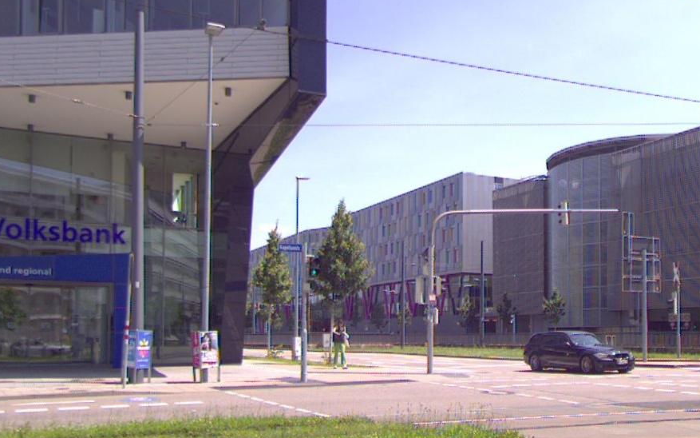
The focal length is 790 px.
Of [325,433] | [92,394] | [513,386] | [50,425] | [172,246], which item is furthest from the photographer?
[172,246]

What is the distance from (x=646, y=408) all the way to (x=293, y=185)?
1096 inches

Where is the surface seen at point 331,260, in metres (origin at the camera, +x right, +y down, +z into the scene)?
(-0.72, 1.71, 33.88)

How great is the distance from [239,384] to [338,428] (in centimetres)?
860

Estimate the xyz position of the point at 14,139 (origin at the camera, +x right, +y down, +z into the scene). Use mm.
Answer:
(-12081, -2650, 30692)

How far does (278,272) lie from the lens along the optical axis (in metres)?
43.8

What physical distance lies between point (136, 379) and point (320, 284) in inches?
600

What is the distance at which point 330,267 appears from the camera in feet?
112

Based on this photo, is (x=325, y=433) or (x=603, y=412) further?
(x=603, y=412)

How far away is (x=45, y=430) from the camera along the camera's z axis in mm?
10417

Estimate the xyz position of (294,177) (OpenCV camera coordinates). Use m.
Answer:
(-2.64, -1.86, 39.38)

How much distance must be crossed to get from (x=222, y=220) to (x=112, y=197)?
5.10m

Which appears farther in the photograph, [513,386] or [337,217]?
[337,217]

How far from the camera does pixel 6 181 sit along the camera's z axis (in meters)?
30.4

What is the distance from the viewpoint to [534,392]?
1642cm

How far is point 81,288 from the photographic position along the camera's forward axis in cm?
3471

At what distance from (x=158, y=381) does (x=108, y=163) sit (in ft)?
52.2

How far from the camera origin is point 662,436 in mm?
9428

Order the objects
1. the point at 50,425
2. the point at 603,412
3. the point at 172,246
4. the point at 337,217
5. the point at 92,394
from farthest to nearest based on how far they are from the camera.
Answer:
the point at 337,217, the point at 172,246, the point at 92,394, the point at 603,412, the point at 50,425

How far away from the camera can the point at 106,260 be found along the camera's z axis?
28.6 meters

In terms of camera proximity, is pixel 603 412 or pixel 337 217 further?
pixel 337 217

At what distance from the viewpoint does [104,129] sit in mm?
30633

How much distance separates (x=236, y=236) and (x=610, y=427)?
21.6 meters
